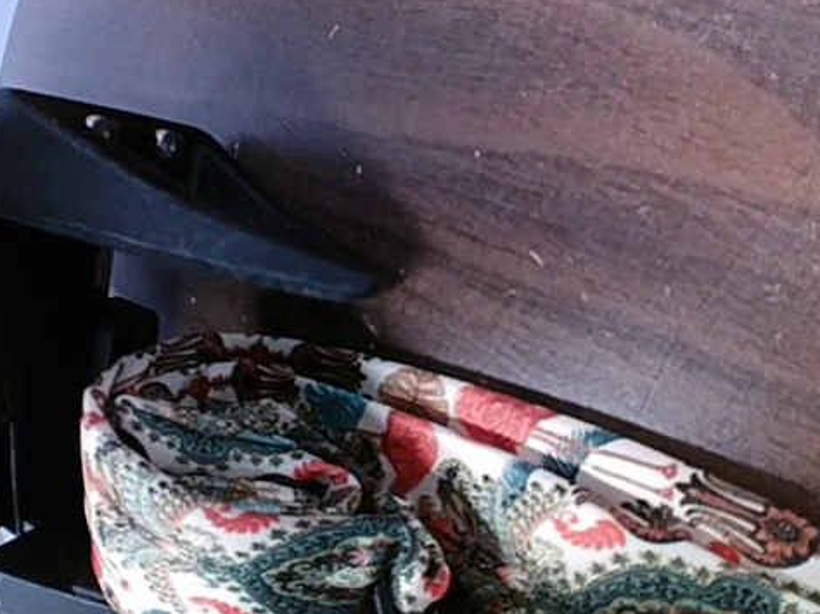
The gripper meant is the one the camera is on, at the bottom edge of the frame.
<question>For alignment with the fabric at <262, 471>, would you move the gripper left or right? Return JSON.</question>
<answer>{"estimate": "left"}</answer>
